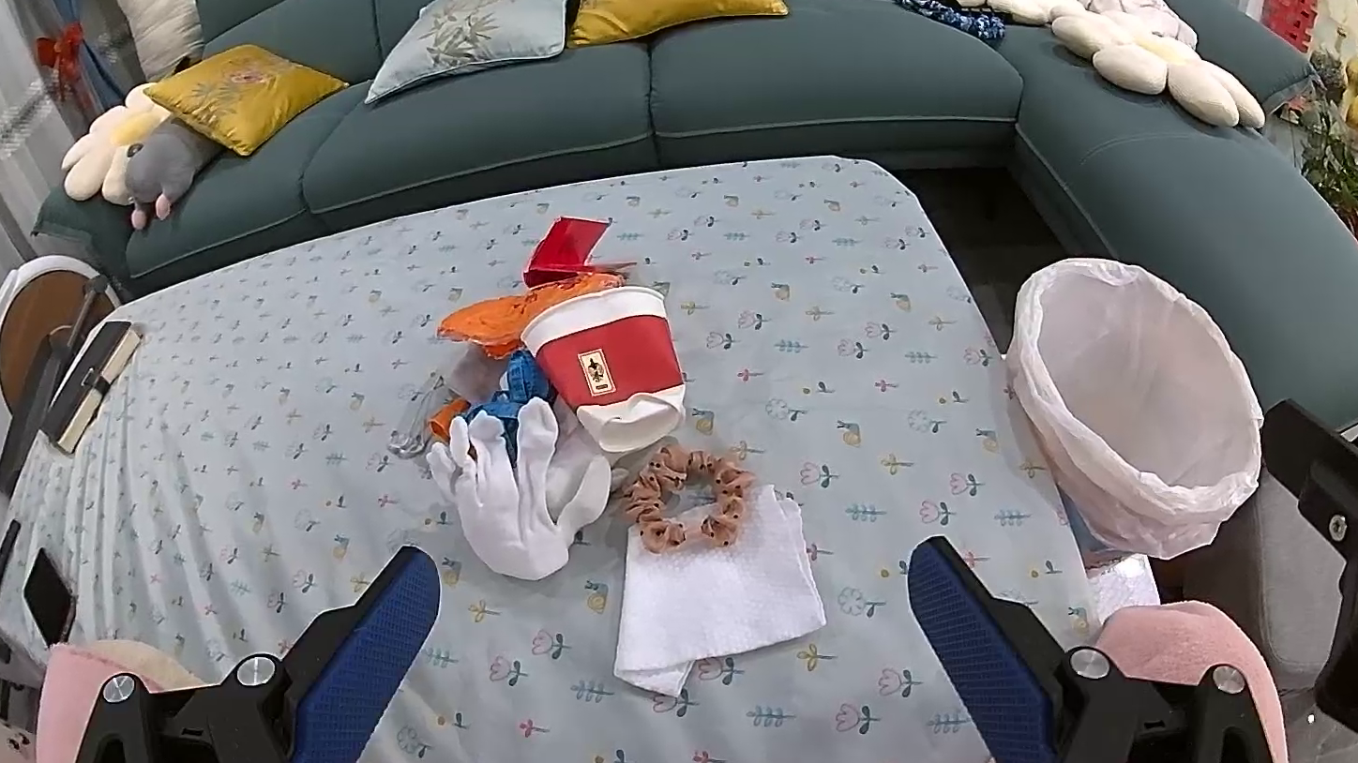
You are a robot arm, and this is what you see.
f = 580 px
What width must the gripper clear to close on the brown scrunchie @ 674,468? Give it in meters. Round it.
0.07 m.
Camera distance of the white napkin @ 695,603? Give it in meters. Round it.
0.30 m.
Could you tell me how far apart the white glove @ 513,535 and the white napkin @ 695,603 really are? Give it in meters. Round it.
0.11 m.
